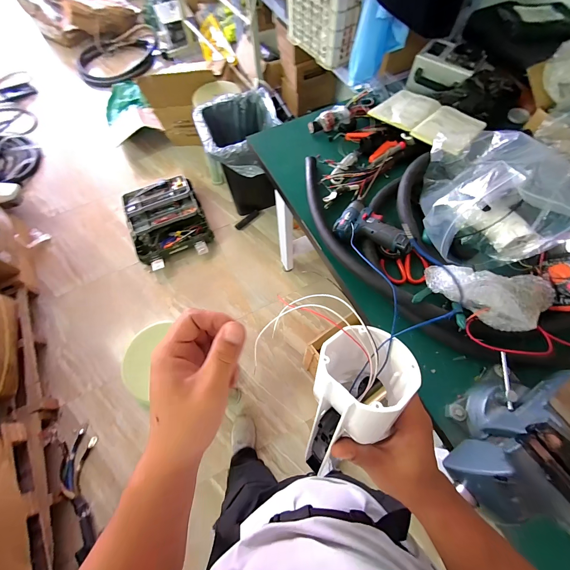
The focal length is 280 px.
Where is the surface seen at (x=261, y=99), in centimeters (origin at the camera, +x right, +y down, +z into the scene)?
(-12.2, -95.0, 142.8)

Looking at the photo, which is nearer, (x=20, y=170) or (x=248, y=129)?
(x=248, y=129)

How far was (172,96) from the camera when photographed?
5.640ft

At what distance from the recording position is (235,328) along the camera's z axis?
0.723ft

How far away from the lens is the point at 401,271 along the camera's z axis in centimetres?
67.5

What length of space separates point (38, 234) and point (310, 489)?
84.53 inches

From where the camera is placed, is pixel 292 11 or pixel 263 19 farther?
pixel 263 19

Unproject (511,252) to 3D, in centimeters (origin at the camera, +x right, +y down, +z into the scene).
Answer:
(51.1, -7.3, 62.9)

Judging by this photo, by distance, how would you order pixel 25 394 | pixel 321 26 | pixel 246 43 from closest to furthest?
pixel 321 26
pixel 25 394
pixel 246 43

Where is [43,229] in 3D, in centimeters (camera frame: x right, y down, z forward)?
(-153.1, -35.4, 176.2)

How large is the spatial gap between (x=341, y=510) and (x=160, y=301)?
143.6 centimetres

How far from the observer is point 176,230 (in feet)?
5.45

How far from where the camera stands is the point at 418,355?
598mm

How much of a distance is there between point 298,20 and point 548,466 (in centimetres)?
158.2

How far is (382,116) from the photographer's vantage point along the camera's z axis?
808 mm

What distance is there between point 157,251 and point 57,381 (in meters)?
0.81

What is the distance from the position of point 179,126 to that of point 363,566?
225.8cm

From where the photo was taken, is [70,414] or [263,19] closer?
[70,414]

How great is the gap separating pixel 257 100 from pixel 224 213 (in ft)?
2.18

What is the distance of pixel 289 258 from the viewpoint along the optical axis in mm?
1414

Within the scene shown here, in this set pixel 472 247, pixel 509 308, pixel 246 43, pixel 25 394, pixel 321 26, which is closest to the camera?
pixel 509 308

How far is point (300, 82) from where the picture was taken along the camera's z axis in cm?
172.4

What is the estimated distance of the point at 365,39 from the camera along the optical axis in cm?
86.4
